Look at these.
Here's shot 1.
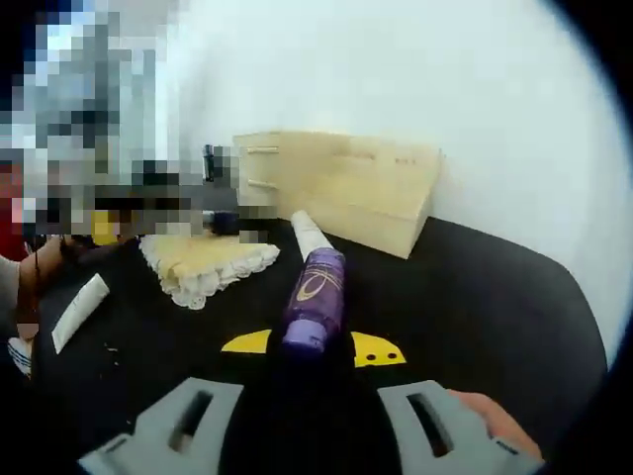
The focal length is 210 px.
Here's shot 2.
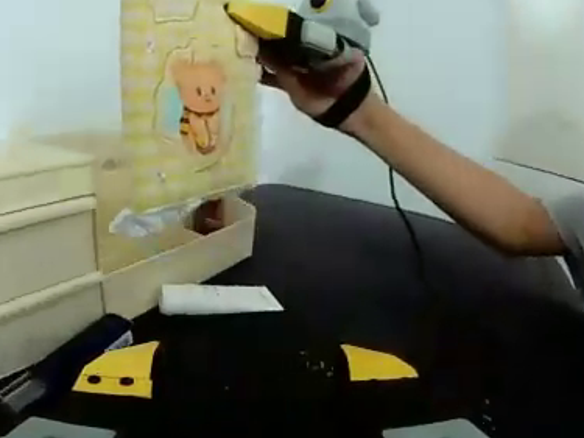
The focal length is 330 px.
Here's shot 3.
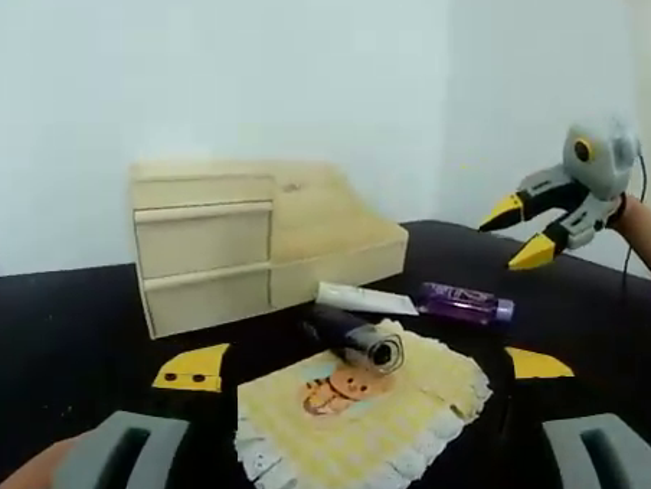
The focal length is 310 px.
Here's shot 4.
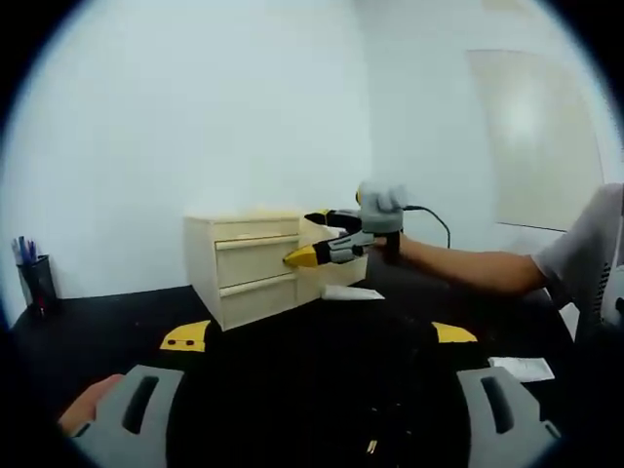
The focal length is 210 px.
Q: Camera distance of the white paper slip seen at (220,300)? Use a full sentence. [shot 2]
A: The range from the camera to the white paper slip seen at (220,300) is 11.3 inches.
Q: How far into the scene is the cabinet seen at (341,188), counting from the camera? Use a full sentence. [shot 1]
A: The distance from the camera to the cabinet seen at (341,188) is 12.0 inches.
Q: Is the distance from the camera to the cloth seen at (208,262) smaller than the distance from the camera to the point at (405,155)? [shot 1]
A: Yes
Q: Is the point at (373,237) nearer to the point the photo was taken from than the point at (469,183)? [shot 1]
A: Yes
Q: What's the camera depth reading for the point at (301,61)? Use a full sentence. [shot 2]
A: The point at (301,61) appears at a camera distance of 11.0 inches.
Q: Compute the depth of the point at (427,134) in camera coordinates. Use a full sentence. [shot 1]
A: The camera's distance to the point at (427,134) comes out to 13.4 inches.
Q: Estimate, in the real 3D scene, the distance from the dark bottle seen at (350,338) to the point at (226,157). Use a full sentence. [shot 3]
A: The real-world distance between the dark bottle seen at (350,338) and the point at (226,157) is approximately 14.4 inches.
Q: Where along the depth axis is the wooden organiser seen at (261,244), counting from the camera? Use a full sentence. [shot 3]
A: In camera coordinates, the wooden organiser seen at (261,244) has a depth of 11.4 inches.
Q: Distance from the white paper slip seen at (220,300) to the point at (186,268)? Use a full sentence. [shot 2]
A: distance from the point at (186,268) to the white paper slip seen at (220,300) is roughly 2.0 inches
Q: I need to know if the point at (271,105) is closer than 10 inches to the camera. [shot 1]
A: No
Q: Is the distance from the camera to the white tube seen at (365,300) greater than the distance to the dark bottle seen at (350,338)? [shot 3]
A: Yes
